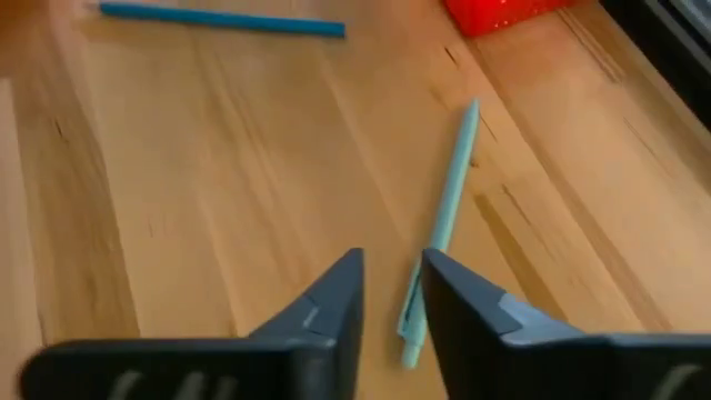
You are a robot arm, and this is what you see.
To increase the gap between the blue pen at (x=222, y=20) and the teal pen at (x=446, y=227) by moving only the blue pen at (x=222, y=20), do I sweep it left or right in the image?
left
After mirroring the image left-to-right, which would appear higher, the blue pen at (x=222, y=20) or the teal pen at (x=446, y=227)?
the blue pen
If something struck the blue pen at (x=222, y=20) on its left as seen in the photo, would the blue pen at (x=222, y=20) move toward the middle or the edge of the frame?
the middle
